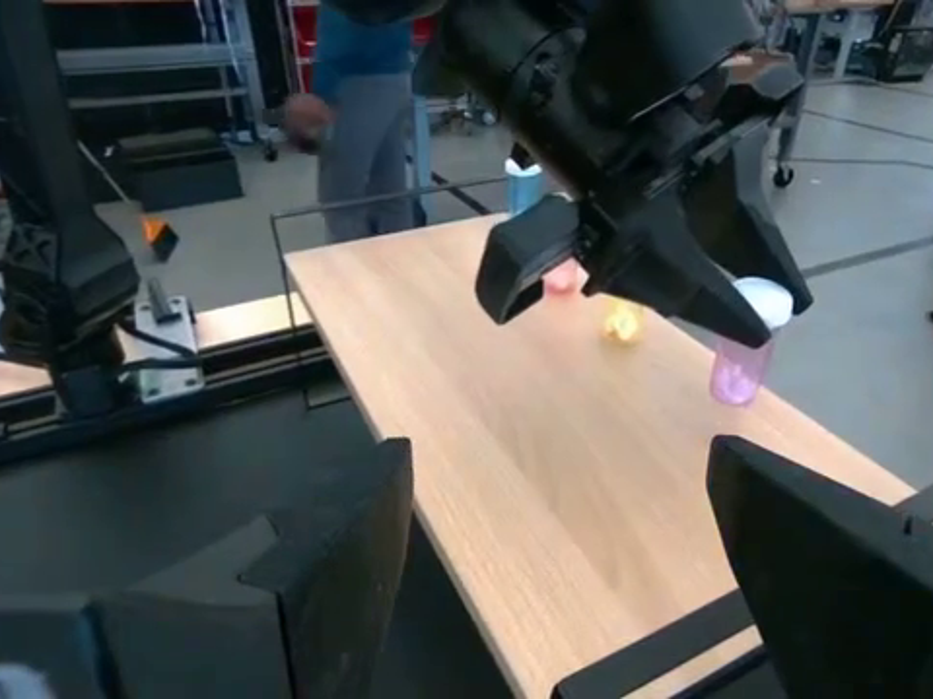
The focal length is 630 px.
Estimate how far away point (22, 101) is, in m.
0.388
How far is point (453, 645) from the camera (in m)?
0.367
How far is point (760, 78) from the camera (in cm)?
27.9
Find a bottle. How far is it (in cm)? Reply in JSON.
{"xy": [739, 367], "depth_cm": 28.9}
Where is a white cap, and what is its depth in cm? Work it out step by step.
Location: (764, 294)
Edge pixels: (752, 278), (788, 321)
Apparent span = sqrt((788 - 752)**2 + (321 - 278)**2) = 56 px
Actual span ~ 2.4 cm
Depth = focal length * actual span / apparent span = 630 * 2.4 / 56 = 27.0 cm
